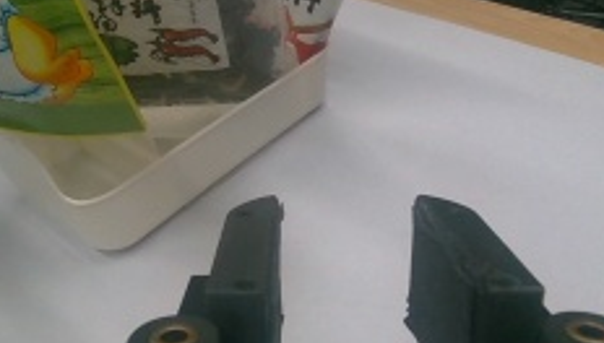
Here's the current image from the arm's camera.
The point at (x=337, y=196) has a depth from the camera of 37 cm.
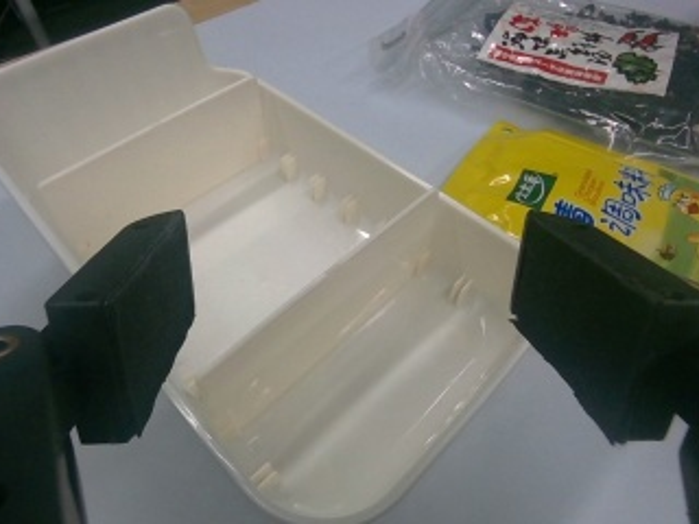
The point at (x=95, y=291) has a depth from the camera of 7 cm.
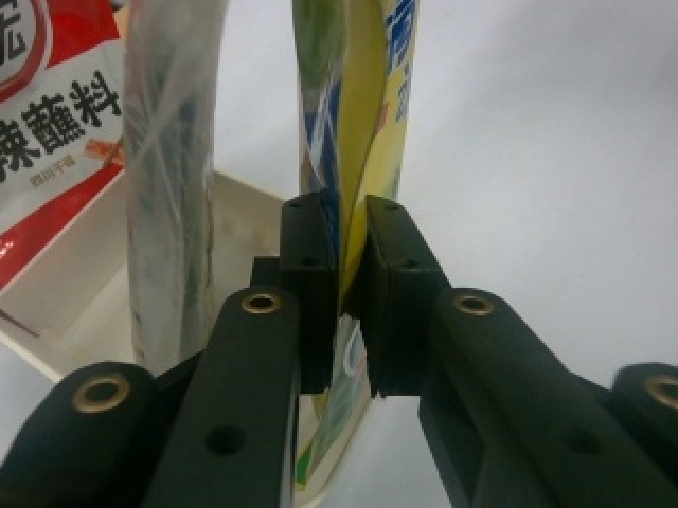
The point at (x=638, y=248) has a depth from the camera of 30 cm.
